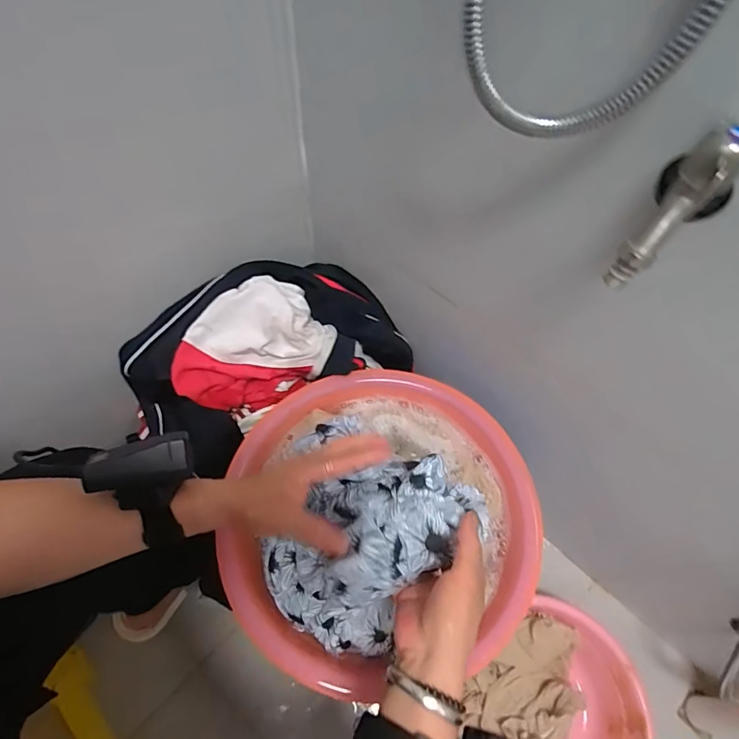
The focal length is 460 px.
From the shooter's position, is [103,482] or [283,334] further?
[283,334]

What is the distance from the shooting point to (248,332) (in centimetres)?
53.5

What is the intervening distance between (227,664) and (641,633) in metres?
0.67

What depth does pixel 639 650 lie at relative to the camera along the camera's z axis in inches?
28.05

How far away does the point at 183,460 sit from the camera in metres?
0.33

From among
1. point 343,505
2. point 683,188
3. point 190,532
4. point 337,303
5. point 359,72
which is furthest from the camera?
point 337,303

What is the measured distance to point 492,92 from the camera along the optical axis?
292 millimetres

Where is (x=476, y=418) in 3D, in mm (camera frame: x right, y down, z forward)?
(125, 61, 537)

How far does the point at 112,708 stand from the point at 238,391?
0.51 metres

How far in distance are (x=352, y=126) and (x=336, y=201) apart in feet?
0.29

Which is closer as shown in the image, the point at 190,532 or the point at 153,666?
the point at 190,532

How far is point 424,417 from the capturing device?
0.58m

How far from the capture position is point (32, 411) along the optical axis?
1.860 ft

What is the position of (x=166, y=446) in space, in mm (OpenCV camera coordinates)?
(-145, 57, 326)

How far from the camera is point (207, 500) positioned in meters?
0.35

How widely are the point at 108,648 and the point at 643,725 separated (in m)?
0.76

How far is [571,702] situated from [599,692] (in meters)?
0.09

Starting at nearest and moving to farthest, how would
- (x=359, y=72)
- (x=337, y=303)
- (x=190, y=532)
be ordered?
(x=190, y=532), (x=359, y=72), (x=337, y=303)

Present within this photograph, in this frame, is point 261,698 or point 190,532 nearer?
point 190,532

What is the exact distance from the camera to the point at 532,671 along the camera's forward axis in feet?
2.08

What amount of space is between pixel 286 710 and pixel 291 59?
2.771 feet

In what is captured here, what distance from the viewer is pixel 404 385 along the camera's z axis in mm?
572

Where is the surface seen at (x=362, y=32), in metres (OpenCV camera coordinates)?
(-0.008, -0.336, 0.497)
